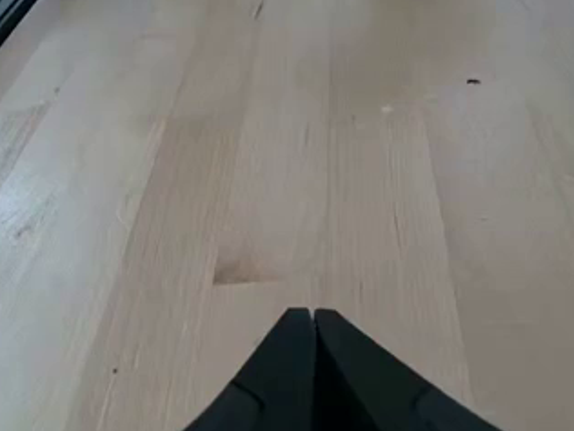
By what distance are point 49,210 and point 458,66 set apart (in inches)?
9.03

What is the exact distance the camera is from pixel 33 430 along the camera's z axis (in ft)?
0.687

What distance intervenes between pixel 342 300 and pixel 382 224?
4.2 cm

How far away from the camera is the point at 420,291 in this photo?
22.1cm

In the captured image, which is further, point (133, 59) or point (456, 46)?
point (133, 59)

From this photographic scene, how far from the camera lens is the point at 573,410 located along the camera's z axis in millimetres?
179

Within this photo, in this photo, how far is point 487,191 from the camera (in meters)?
0.250

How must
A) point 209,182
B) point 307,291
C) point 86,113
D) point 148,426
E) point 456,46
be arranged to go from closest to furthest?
point 148,426 → point 307,291 → point 209,182 → point 456,46 → point 86,113

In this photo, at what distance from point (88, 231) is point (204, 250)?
2.63 inches

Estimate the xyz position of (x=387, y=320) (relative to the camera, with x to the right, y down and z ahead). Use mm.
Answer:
(36, 38, 214)

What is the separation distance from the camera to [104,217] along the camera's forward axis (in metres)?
0.291

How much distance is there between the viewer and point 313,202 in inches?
10.54

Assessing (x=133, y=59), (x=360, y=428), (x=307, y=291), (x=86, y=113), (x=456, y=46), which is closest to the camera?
(x=360, y=428)

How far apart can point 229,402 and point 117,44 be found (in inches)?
16.20

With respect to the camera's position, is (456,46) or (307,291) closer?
(307,291)

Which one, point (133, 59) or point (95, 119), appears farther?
point (133, 59)

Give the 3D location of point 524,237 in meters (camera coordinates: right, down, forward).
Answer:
(0.090, 0.009, 0.229)

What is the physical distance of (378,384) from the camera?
2.94 inches

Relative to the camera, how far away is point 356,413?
0.073 meters

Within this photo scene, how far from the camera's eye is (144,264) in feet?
0.857

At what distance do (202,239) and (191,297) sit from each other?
0.033m

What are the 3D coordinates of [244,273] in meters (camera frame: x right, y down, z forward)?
(-0.018, 0.024, 0.245)

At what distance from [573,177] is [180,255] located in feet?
0.552
